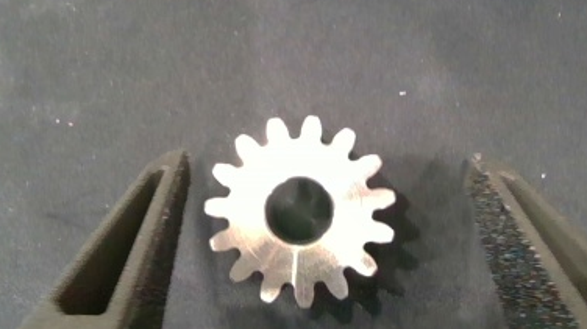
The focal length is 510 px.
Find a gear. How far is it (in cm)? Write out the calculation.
Location: (297, 173)
Opposite edges: (205, 207), (372, 214)
Apparent size = √((372 - 205)² + (214 - 207)²) = 167 px
True size ≈ 3.8 cm
Distance from the camera = focal length · true size / apparent size = 510 · 3.8 / 167 = 11.6 cm
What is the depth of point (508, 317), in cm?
9.7
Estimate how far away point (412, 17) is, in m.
0.137
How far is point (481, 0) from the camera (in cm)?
13.7
